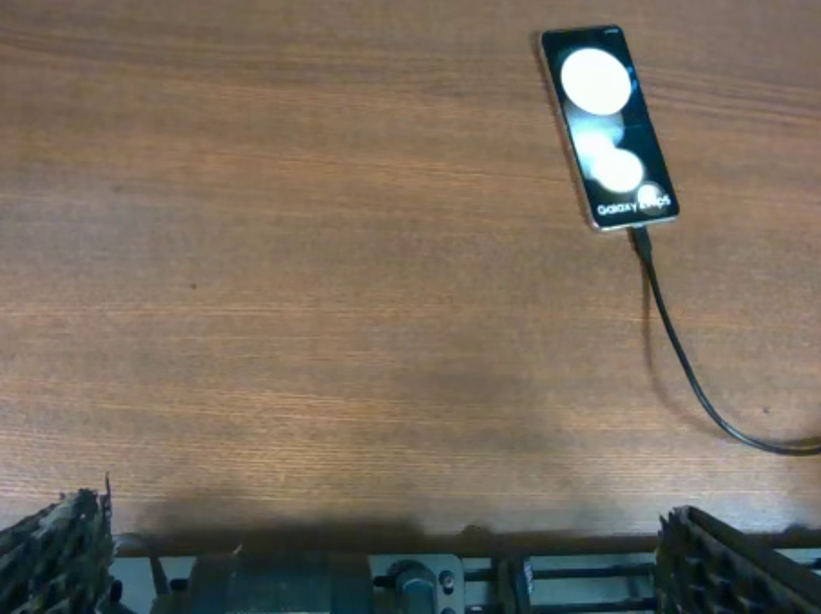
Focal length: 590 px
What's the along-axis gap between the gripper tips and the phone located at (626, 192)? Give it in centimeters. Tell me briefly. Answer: I'd say 36.2 centimeters.
